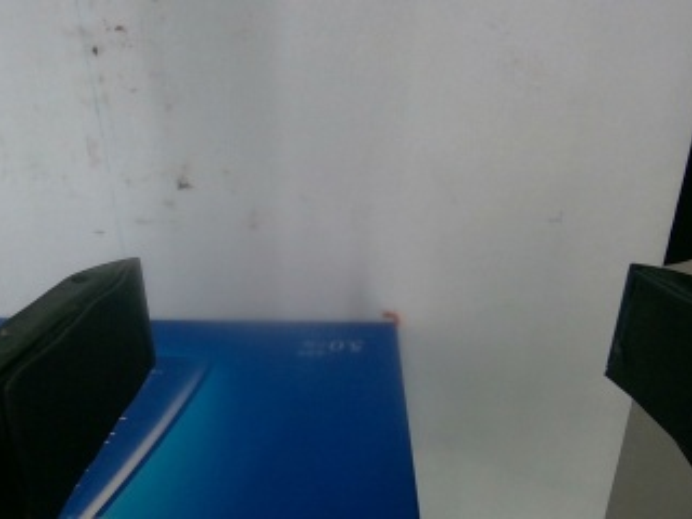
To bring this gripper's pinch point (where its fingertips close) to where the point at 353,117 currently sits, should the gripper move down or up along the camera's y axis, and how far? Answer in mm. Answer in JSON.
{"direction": "up", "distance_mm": 72}

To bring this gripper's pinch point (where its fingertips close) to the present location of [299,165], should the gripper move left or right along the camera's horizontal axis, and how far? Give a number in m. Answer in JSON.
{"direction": "left", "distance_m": 0.031}

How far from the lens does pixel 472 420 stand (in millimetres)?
292

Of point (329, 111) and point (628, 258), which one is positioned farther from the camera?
point (628, 258)

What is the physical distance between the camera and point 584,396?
28.4 cm

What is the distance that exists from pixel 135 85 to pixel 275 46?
0.074m

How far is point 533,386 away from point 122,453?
0.736ft

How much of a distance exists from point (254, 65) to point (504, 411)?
0.243m

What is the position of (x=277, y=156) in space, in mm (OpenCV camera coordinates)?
(-35, -53, 241)

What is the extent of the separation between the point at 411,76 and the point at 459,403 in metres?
0.190

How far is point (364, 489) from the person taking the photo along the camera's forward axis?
0.155 meters

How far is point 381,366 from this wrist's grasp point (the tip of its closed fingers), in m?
0.125

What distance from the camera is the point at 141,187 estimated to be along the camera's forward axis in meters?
0.248

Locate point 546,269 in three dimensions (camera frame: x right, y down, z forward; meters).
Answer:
(0.108, 0.005, 0.257)

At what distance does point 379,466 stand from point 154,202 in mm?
177

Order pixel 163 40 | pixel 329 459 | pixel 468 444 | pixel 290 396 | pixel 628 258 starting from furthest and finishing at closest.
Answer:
pixel 468 444 > pixel 628 258 > pixel 163 40 > pixel 290 396 > pixel 329 459

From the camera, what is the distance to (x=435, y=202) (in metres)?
0.247

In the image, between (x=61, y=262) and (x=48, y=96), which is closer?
(x=48, y=96)

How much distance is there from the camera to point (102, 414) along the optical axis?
0.076 m

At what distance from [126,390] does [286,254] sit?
17.7cm

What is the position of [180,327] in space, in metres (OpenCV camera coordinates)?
(-0.094, 0.039, 0.265)

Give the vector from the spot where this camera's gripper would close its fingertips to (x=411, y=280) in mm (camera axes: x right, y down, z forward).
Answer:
(29, 9, 150)

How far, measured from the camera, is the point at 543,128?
0.765ft

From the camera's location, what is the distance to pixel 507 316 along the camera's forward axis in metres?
0.268

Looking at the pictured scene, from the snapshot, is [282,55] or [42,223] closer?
[282,55]

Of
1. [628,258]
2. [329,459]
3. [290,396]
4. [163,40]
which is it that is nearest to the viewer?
[329,459]

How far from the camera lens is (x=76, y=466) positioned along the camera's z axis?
0.070m
